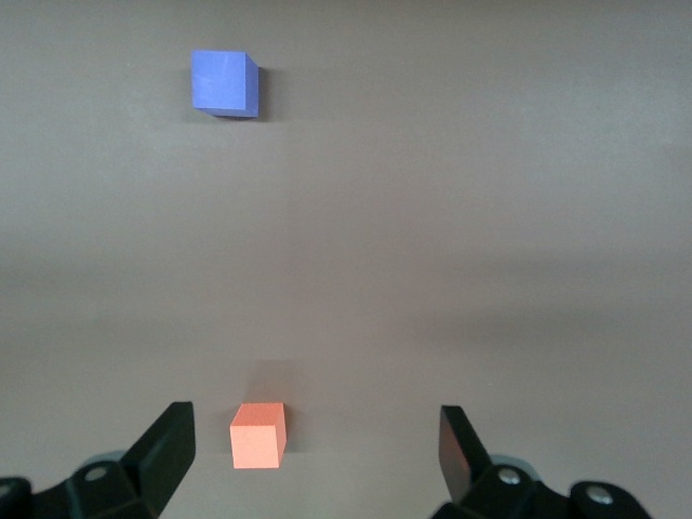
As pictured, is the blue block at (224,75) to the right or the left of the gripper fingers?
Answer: left
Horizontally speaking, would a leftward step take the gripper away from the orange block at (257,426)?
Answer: no
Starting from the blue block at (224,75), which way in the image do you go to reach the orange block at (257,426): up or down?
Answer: down
